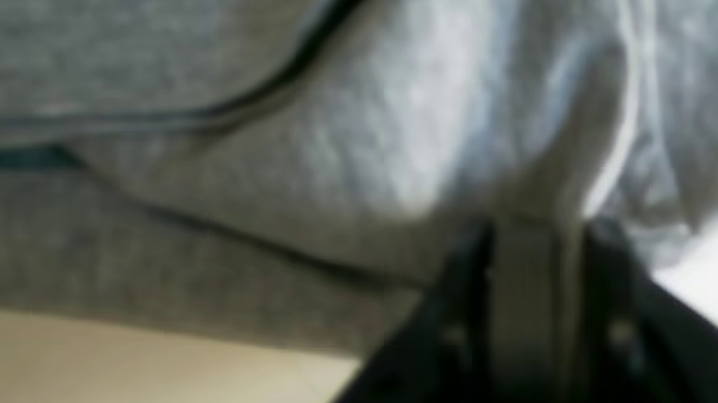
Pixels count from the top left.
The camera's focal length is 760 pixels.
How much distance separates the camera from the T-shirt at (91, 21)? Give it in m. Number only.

0.145

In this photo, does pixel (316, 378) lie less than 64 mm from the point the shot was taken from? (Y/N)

N

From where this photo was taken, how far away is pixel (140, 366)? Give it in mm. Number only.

160

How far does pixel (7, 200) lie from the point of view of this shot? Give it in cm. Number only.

14.9

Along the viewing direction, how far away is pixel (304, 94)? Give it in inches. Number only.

5.1

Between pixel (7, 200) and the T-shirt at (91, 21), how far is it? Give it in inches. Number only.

1.3

